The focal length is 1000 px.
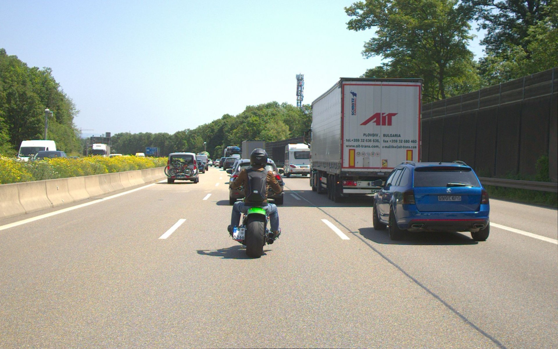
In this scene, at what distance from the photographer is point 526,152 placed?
4299 centimetres

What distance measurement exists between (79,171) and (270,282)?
2518 centimetres

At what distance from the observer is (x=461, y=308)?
33.9 ft

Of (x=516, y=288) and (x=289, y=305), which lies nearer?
(x=289, y=305)

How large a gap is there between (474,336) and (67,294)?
4.66 m

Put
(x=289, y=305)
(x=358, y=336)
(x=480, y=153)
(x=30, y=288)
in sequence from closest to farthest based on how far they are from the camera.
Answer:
(x=358, y=336), (x=289, y=305), (x=30, y=288), (x=480, y=153)

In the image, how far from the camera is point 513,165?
45.1 m

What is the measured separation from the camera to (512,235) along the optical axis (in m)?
20.0

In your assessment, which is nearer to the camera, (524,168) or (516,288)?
(516,288)

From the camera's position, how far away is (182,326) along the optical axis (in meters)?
8.93

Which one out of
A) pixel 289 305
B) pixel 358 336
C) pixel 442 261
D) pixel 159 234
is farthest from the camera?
pixel 159 234

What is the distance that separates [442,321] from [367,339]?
49.0 inches

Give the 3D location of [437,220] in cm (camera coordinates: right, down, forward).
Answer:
(277, 86, 1717)

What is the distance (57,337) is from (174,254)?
7.28 metres

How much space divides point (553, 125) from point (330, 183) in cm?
924

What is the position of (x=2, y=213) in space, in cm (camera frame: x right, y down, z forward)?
(-637, 98, 2310)

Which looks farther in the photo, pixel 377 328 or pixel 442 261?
pixel 442 261

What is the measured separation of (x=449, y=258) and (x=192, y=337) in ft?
25.3

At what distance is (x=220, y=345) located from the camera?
812 centimetres

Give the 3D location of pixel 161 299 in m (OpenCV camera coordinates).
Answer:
(-1.25, 1.38, 10.72)

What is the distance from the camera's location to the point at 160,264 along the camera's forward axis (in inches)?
559

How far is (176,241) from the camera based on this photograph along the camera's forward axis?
59.2ft

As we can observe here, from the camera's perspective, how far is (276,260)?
14889mm
